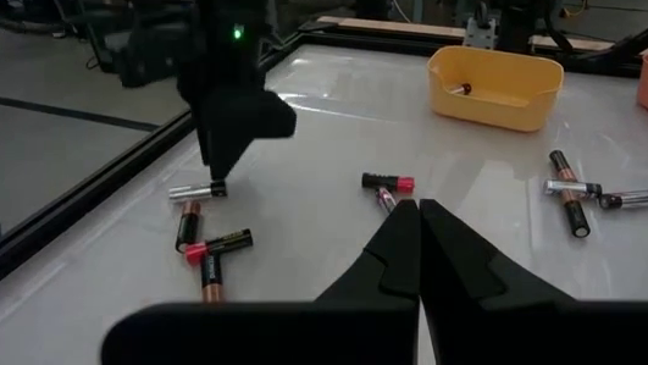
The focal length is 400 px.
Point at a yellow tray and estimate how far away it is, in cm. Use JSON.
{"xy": [515, 79], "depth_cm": 51.3}
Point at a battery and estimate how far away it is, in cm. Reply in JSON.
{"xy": [635, 199], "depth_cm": 35.5}
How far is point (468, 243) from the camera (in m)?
0.077
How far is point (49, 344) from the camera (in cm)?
24.3
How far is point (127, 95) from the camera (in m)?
2.331
